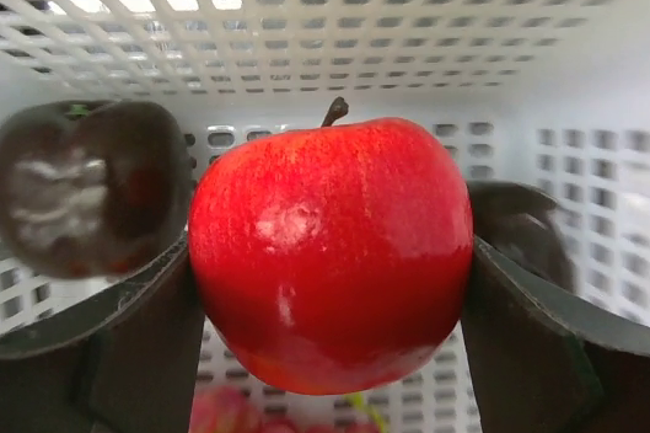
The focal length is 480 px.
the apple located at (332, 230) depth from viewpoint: 4.0in
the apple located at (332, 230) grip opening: 2.8in
